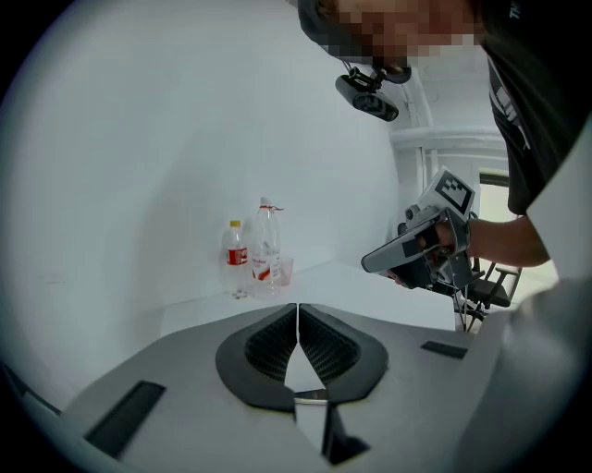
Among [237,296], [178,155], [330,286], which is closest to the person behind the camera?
[178,155]

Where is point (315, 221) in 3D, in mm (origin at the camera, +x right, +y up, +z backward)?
(89, 71, -634)

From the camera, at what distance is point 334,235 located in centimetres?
73.5

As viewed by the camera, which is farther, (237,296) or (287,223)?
(287,223)

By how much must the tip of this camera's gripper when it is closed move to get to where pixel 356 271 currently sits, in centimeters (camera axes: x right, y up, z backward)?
(30.6, -12.7, -57.6)

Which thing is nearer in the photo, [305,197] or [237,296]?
[237,296]

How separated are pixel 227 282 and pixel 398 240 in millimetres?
474

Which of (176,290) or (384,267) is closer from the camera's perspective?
(384,267)

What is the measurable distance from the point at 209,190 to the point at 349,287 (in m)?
0.593

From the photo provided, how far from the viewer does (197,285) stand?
0.362m

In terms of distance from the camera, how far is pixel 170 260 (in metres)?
0.303

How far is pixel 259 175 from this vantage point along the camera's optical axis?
1.399ft

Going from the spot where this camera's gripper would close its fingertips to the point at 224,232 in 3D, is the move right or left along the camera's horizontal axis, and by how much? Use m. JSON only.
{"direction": "left", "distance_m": 0.230}

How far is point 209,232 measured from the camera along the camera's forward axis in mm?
371

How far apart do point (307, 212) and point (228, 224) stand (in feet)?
1.063

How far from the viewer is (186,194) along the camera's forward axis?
12.17 inches

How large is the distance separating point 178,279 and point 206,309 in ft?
0.384

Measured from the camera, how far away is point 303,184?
546mm

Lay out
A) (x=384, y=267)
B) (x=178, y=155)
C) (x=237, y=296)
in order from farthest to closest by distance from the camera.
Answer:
(x=237, y=296), (x=178, y=155), (x=384, y=267)

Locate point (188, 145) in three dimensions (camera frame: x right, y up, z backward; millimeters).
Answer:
(-288, 244, -277)

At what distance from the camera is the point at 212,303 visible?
36.1 cm

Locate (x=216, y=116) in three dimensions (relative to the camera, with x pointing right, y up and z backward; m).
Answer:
(-0.226, 0.342, -0.291)

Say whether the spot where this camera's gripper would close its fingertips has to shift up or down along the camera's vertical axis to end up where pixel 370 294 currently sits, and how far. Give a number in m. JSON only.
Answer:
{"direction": "down", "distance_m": 0.167}

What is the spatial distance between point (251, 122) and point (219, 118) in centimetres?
10.2

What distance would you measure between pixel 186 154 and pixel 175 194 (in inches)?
4.41

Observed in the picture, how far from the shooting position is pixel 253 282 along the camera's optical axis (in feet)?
1.367

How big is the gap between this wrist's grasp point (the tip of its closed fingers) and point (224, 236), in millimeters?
374
